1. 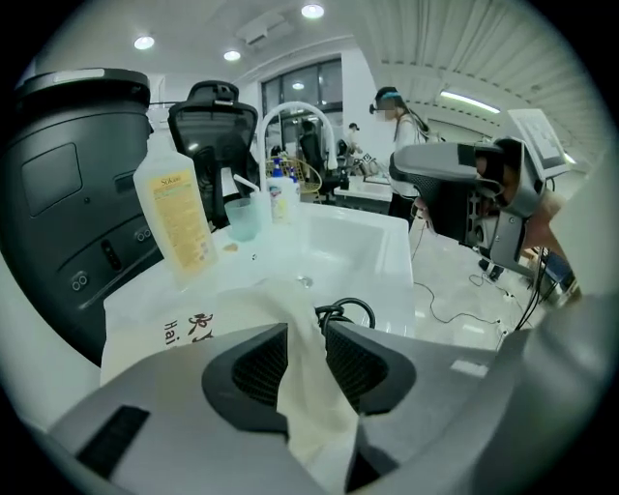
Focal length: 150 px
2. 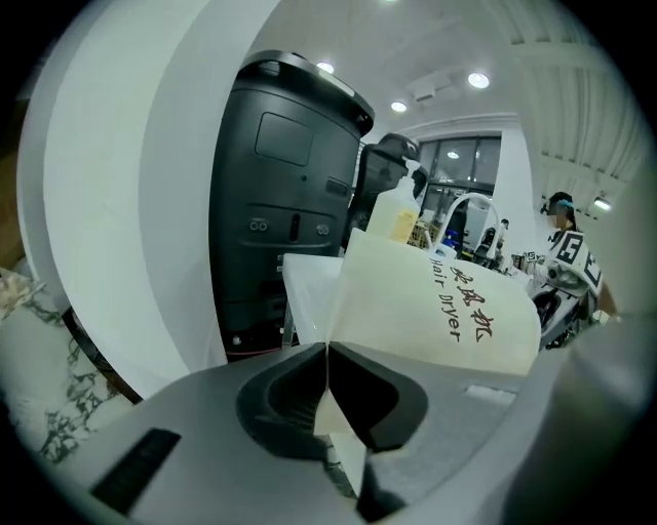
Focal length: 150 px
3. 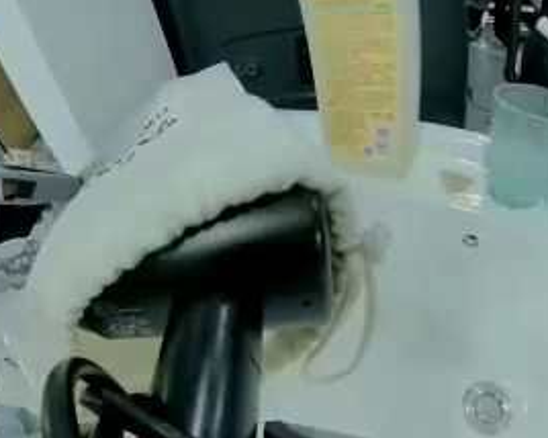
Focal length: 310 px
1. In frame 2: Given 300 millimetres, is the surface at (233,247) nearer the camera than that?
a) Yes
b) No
b)
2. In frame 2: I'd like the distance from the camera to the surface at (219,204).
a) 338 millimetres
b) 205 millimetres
a)
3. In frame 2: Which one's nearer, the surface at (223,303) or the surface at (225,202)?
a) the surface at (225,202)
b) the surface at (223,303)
a)
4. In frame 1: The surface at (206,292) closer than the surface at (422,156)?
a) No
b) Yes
a)
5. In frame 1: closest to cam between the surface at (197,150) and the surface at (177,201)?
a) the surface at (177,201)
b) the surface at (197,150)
a)
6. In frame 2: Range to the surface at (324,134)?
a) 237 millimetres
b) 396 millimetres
b)
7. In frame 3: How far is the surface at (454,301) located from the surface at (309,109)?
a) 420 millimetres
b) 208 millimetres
a)
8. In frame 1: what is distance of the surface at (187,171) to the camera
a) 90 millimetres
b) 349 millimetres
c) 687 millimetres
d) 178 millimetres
d)
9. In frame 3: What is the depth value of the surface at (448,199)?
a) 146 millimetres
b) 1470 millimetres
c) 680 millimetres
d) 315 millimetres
d)
